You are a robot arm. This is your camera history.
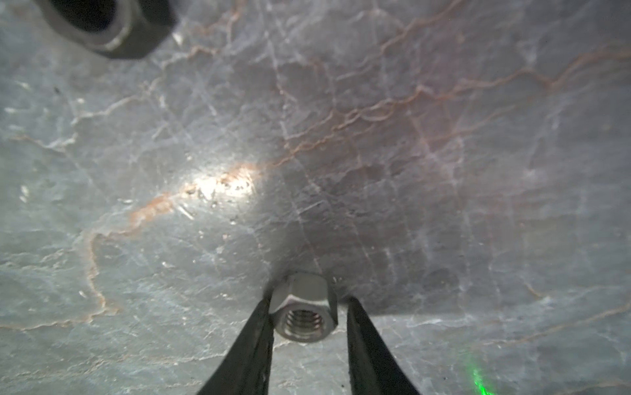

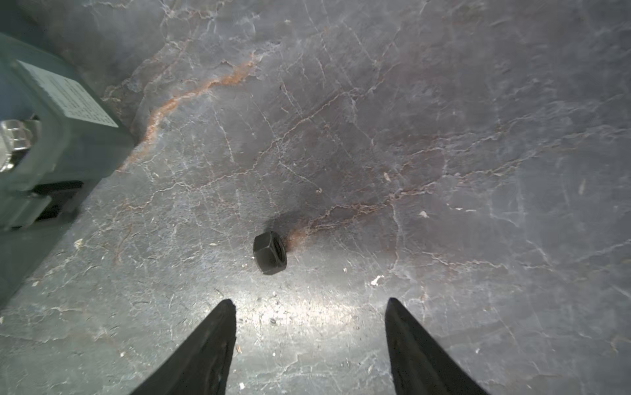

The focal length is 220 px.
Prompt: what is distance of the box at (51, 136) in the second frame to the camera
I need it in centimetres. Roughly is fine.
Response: 10

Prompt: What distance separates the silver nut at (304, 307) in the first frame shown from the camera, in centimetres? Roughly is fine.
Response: 8

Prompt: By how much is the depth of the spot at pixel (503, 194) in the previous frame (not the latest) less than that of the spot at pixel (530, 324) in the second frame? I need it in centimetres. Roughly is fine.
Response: 6

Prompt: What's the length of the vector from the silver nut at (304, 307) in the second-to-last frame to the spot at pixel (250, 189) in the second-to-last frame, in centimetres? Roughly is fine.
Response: 5

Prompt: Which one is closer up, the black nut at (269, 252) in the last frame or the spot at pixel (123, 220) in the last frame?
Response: black nut at (269, 252) in the last frame

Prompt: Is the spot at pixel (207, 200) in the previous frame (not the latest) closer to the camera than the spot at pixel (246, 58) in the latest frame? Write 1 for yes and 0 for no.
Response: 1

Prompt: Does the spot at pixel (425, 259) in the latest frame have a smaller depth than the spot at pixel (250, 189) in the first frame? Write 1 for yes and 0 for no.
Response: 0

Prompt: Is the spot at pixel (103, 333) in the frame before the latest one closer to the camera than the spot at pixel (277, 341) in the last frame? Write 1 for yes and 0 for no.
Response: 1

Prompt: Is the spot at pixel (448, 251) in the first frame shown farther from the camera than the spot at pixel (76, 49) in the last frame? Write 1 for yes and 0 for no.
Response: 0

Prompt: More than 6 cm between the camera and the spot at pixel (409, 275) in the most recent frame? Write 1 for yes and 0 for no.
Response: 1

